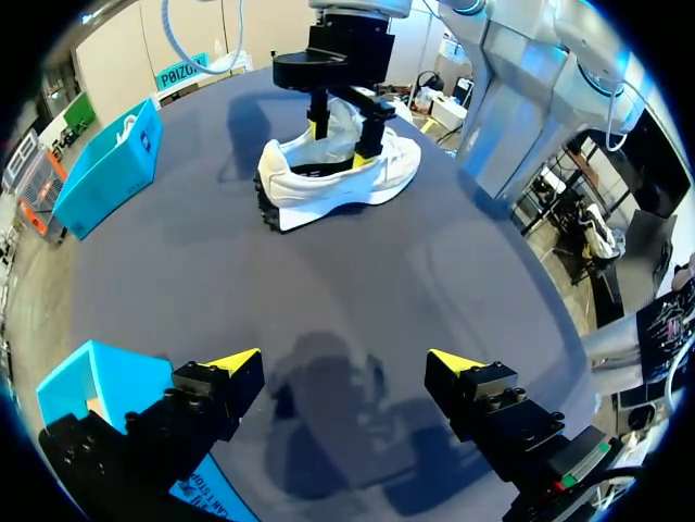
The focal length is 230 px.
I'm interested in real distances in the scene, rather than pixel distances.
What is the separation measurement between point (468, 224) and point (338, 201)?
0.231 meters

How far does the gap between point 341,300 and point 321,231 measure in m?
0.108

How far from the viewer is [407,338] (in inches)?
10.70

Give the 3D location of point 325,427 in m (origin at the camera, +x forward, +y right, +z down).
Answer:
(0.217, -0.024, 0.186)

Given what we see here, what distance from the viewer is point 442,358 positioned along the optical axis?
98 millimetres

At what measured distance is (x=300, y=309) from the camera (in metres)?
0.279

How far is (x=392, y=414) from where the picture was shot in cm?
22.9

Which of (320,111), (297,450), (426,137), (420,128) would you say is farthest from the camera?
(420,128)

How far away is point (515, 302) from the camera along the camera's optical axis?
0.303 meters

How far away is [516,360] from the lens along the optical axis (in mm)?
261

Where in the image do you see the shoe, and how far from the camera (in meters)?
(316, 190), 0.287 meters

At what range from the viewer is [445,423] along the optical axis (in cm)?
22.3

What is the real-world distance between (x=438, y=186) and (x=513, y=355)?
0.327m

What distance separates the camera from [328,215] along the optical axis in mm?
344

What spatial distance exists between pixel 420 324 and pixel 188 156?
0.592m

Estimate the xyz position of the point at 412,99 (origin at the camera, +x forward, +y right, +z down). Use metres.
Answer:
(1.858, 0.690, -1.736)

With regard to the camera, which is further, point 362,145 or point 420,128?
point 420,128

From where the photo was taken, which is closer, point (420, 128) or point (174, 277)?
point (174, 277)
